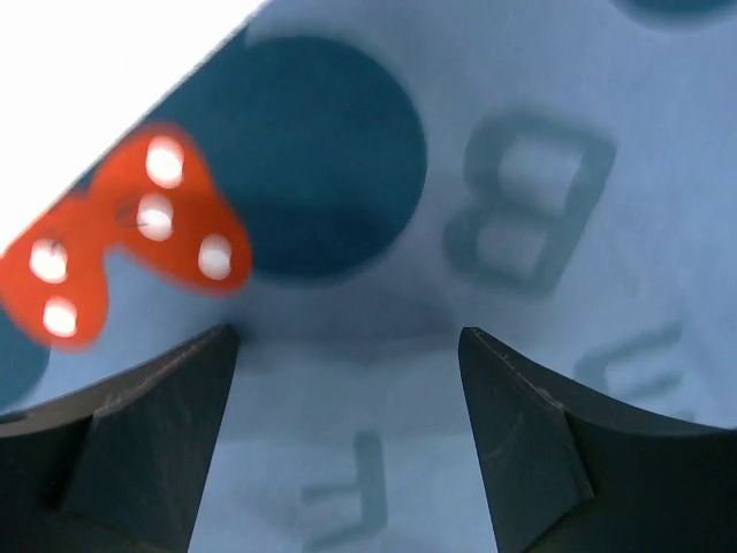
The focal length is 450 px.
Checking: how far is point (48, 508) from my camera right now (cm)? About 6.3 centimetres.
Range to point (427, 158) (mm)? About 127 millimetres.
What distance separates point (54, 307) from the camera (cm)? About 13.6 centimetres.
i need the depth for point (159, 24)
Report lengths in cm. About 10.7 centimetres.
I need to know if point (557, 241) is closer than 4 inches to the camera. No.
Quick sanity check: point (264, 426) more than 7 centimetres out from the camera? Yes.
